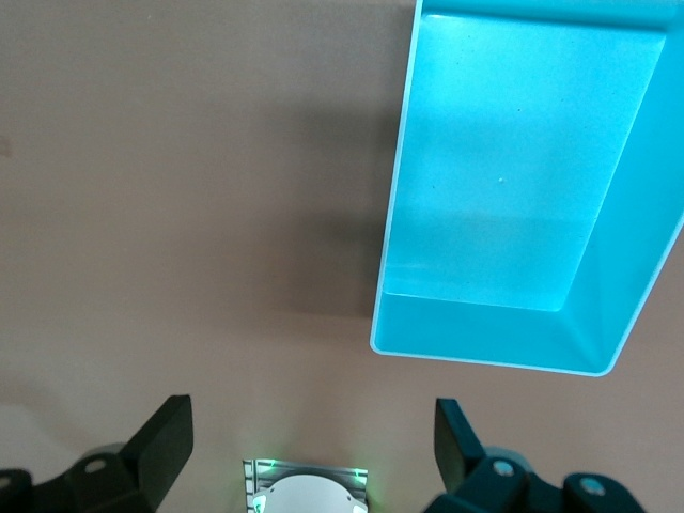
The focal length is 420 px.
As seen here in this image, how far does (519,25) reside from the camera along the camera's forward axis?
36.5cm

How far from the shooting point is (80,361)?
580mm

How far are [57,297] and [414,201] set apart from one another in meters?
0.47

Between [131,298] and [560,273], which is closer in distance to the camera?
[560,273]

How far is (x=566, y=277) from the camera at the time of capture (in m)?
0.47

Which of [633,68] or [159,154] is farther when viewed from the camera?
[159,154]

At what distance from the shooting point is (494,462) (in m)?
0.11

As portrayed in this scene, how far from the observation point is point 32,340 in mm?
567

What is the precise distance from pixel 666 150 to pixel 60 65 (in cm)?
57.0

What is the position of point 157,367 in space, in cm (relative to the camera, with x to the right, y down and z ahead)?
(-26.1, 15.2, 57.5)

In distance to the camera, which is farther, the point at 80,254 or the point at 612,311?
the point at 80,254

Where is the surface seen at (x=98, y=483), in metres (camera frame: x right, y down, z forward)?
(-0.060, 0.055, 0.099)

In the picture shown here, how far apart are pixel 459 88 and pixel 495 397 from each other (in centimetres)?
40.1

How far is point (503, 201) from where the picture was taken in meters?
0.44

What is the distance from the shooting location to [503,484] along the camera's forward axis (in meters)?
0.10

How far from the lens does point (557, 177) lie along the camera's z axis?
0.42 m

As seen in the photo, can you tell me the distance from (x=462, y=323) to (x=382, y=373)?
14.8cm

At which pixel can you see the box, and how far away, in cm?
[514,183], 42.9 cm
